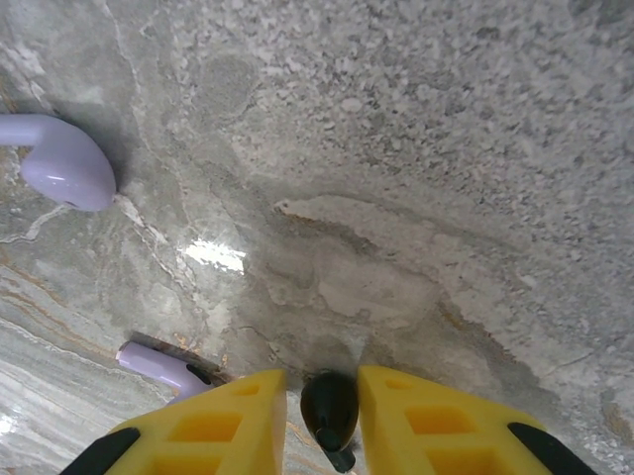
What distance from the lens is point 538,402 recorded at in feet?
0.285

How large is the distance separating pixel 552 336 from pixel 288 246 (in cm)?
5.8

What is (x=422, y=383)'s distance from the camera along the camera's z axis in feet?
0.257

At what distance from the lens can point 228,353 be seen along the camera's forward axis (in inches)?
3.80

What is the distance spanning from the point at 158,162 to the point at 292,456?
0.086 metres

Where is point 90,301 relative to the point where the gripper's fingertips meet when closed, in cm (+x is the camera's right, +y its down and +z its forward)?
(-5.9, -1.9, 0.4)

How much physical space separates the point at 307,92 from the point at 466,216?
0.122ft

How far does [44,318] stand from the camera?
10.2 centimetres

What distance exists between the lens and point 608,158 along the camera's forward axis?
0.213ft

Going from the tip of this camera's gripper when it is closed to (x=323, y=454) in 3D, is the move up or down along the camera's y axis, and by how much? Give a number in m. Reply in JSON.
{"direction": "down", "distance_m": 0.024}

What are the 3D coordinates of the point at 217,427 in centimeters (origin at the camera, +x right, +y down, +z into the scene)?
(-1.9, 3.6, 7.2)

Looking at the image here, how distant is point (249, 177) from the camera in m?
0.077

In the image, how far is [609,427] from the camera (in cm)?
8.6

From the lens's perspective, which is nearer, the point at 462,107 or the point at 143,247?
the point at 462,107

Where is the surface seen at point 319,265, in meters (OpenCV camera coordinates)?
(0.000, 0.006, 0.082)

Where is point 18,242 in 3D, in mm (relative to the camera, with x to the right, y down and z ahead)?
(-73, 1, 94)

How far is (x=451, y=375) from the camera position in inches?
3.46

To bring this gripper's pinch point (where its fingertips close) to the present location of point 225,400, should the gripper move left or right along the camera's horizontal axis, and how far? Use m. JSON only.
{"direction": "left", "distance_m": 0.019}

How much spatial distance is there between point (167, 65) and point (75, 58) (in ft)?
0.062

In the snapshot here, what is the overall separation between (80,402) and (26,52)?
0.310ft

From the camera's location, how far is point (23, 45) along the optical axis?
0.074 meters

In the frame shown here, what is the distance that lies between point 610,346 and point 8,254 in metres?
0.140

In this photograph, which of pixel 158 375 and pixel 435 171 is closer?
pixel 435 171

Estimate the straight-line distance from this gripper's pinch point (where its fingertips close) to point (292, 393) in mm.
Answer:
10
